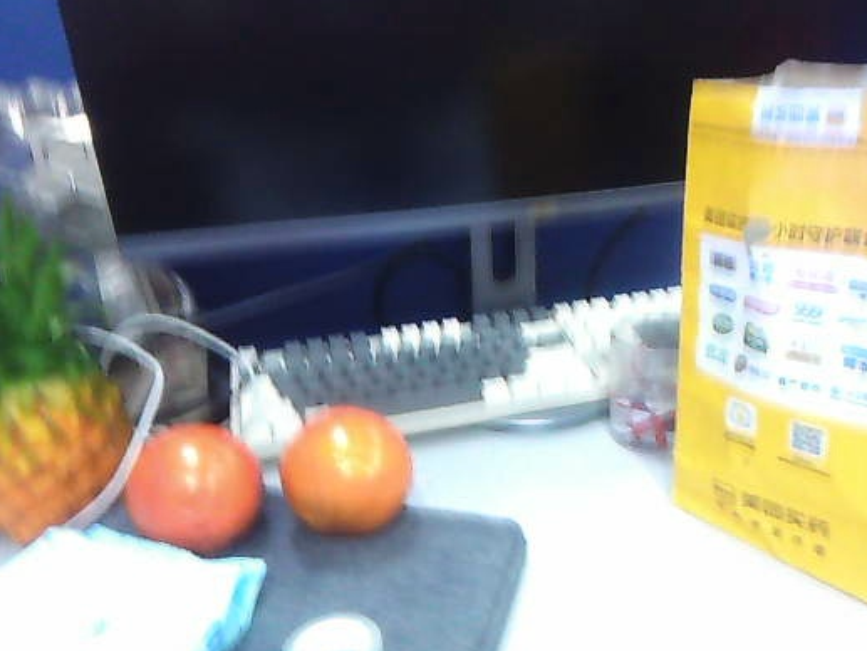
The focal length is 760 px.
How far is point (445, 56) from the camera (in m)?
0.540
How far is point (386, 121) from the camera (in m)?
0.547
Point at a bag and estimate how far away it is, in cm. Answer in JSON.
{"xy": [852, 220], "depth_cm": 36.3}
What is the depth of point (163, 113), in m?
0.503
